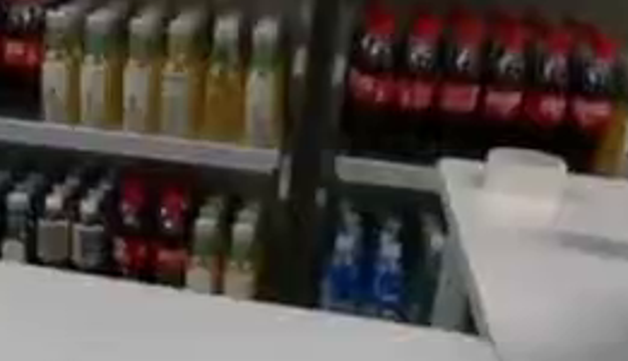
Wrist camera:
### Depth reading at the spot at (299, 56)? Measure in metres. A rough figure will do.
1.3

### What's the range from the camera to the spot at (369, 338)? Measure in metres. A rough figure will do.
0.6

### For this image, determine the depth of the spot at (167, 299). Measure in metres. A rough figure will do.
0.6

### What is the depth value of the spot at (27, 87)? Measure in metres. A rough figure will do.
1.4

